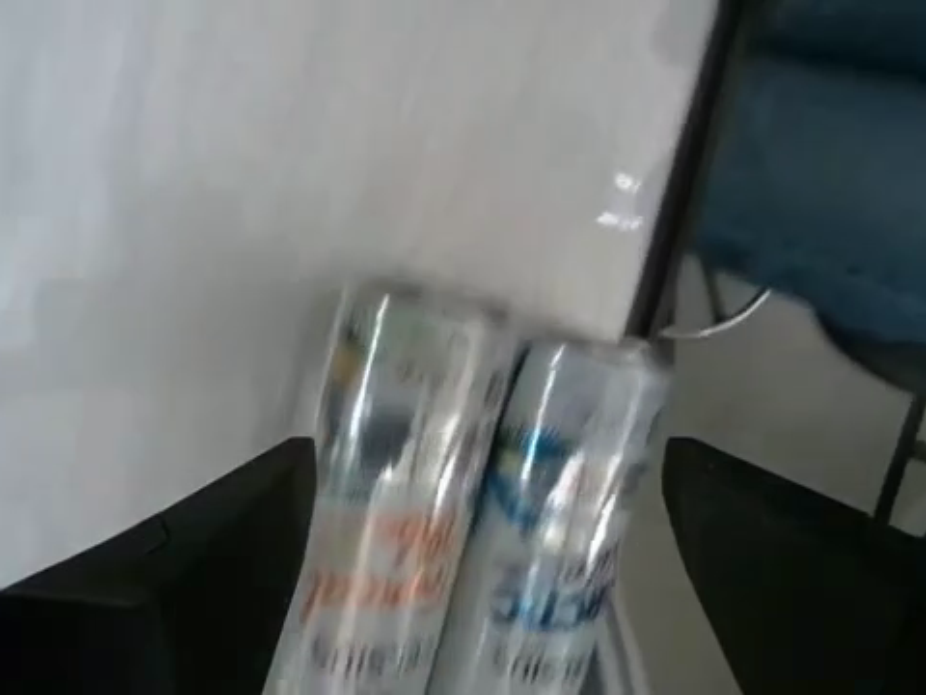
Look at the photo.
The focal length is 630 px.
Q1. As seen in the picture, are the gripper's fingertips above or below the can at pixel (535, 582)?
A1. above

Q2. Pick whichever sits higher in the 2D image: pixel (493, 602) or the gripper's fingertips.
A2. the gripper's fingertips

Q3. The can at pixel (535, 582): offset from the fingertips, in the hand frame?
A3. 0.022m to the right, then 0.075m down, then 0.059m forward

